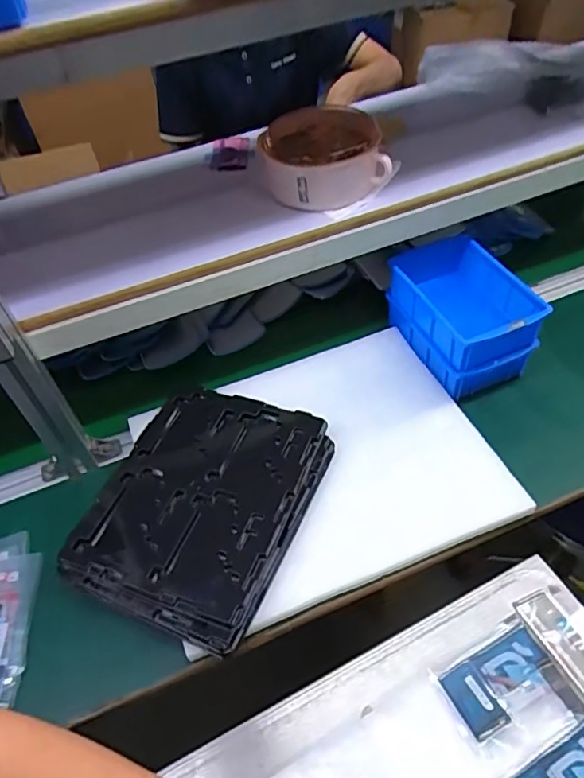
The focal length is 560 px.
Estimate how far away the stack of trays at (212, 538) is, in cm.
67.0
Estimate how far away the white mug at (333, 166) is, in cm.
71.5
